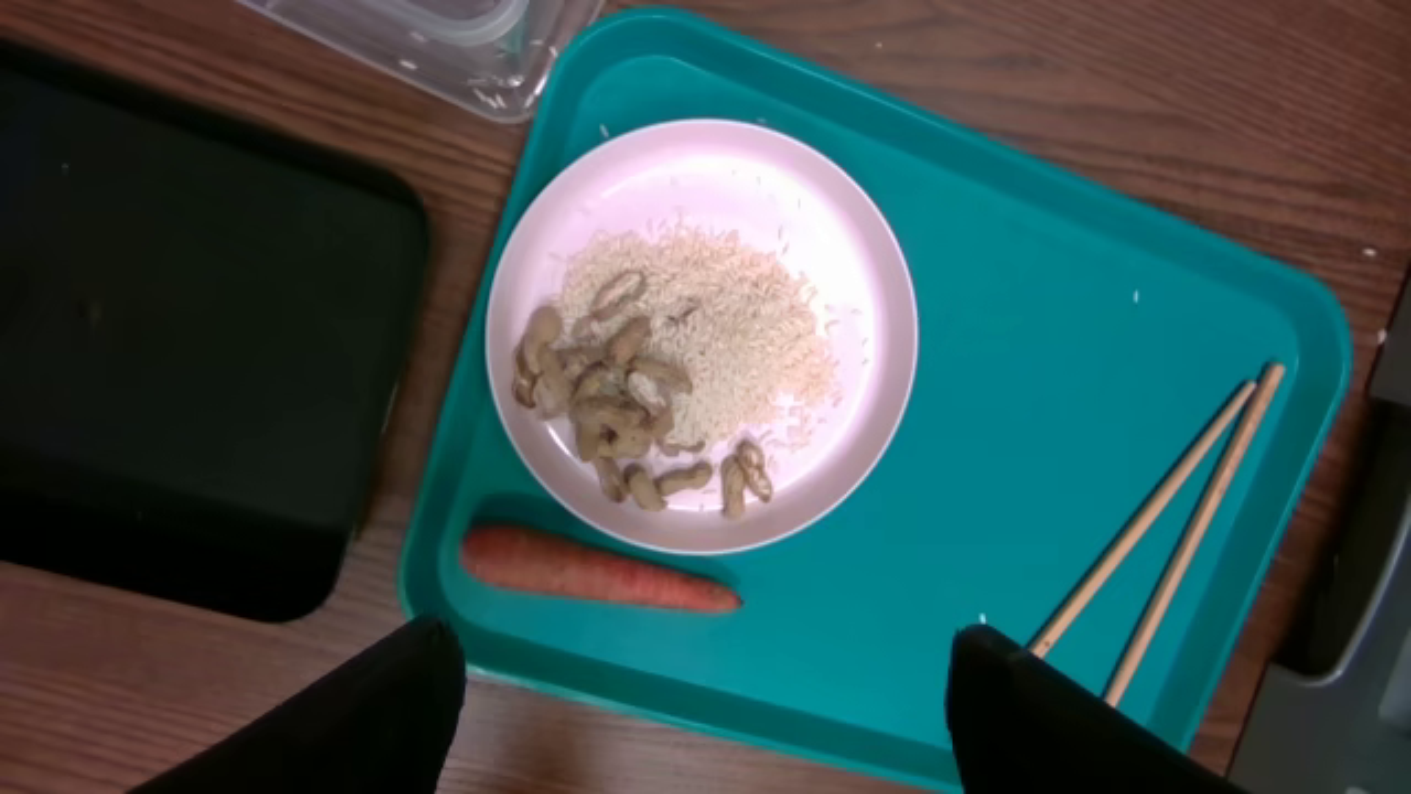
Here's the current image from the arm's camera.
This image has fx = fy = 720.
width (the white plate near 713,175): 18.5 centimeters
